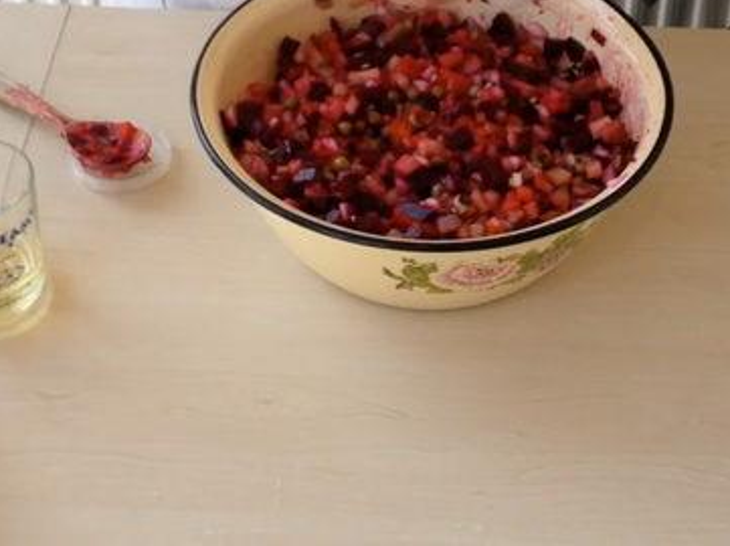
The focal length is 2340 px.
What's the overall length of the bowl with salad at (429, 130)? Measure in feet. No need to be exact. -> 1
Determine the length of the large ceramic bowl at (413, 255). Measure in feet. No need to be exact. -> 1
